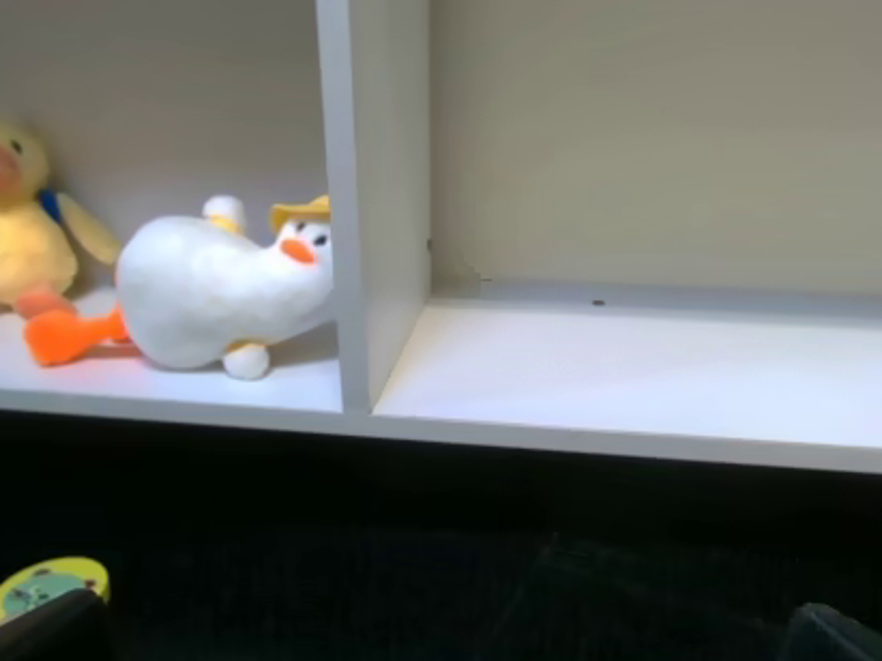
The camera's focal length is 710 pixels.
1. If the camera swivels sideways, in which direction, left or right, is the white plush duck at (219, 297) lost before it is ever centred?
Right.
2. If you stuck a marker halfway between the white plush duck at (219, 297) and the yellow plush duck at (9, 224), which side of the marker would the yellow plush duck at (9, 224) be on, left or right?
Left.
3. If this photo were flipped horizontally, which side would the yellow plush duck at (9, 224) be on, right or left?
Right.
